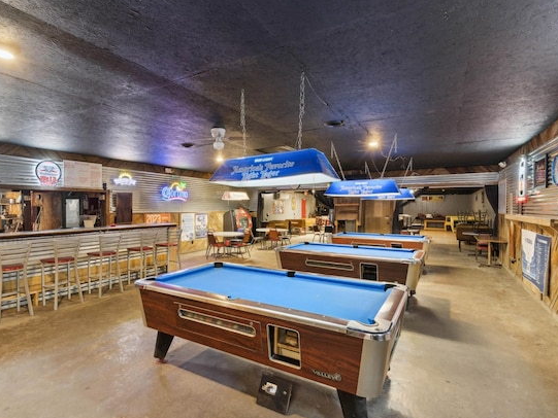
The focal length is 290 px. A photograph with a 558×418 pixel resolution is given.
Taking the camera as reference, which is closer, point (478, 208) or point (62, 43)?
point (62, 43)

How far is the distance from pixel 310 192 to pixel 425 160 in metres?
6.76

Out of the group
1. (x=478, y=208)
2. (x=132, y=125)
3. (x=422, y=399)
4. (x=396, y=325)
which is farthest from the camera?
(x=478, y=208)

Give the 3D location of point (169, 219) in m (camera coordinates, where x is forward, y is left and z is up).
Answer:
(9.15, 3.52, -0.35)

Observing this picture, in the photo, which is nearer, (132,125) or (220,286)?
(220,286)

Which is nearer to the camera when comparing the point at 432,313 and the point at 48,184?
the point at 432,313

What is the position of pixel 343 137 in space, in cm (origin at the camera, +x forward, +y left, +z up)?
(551, -118, 132)

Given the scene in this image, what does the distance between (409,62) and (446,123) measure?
97.4 inches

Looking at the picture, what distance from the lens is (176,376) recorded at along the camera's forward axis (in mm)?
2695

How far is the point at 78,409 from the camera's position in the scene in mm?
2195

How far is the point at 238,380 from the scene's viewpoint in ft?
8.76

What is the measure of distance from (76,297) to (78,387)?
3.10m

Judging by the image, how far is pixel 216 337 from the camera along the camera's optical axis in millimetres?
2362

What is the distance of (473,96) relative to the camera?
352 cm

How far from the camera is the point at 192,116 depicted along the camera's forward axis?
409cm

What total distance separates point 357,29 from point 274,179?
1.61 metres

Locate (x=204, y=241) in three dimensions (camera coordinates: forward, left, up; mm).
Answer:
(10460, 2718, -1177)

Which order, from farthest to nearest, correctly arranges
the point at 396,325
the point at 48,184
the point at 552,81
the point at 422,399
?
the point at 48,184, the point at 552,81, the point at 422,399, the point at 396,325

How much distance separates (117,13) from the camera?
1.83 meters

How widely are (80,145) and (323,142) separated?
16.4ft

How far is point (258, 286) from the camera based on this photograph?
292cm

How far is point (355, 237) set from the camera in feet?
22.7

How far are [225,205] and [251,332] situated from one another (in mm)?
9593
